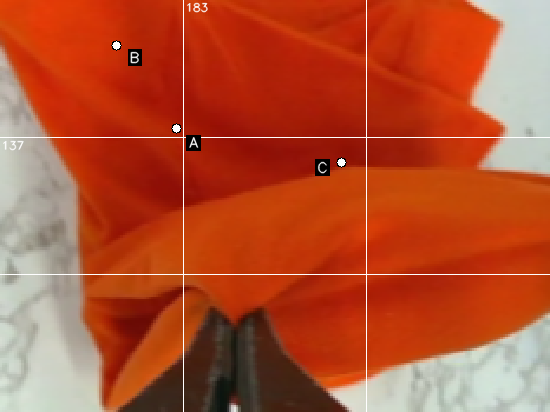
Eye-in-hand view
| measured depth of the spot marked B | 26.3 cm |
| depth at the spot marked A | 27.5 cm |
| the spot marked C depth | 30.9 cm |
